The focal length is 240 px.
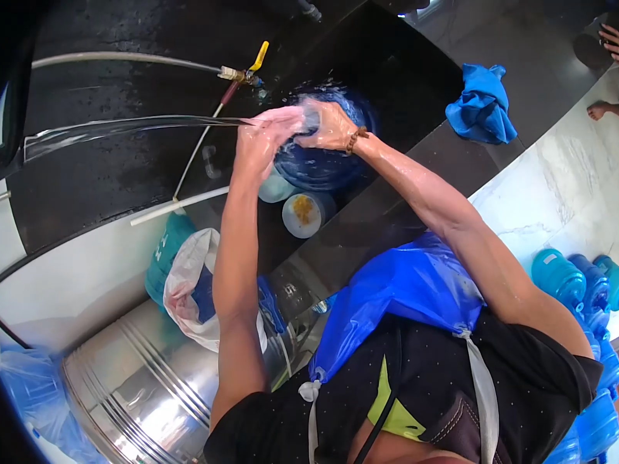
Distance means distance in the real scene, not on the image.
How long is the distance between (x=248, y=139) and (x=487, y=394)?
1.280 ft

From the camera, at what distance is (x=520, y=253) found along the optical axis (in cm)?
99.0

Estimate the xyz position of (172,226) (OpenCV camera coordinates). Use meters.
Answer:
(-0.523, -0.022, 0.794)

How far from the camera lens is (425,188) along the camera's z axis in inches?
12.43

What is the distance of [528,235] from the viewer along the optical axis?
3.070ft

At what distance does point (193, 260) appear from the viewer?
0.64 m

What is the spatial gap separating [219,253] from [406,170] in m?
0.32

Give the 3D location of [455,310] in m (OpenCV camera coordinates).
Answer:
(0.150, 0.082, 0.203)

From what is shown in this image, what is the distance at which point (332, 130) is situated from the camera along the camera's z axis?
0.39 meters

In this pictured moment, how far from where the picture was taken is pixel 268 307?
68.4 cm

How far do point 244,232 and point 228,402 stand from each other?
24.1 cm

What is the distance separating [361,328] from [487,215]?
127.8 cm

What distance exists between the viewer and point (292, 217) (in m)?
0.87

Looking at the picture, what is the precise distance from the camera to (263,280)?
2.188ft

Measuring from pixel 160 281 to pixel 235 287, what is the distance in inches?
25.82

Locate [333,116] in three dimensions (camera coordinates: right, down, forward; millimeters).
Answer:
(38, -200, 377)

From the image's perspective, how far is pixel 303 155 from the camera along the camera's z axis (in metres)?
0.43

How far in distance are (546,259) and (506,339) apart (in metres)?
1.38
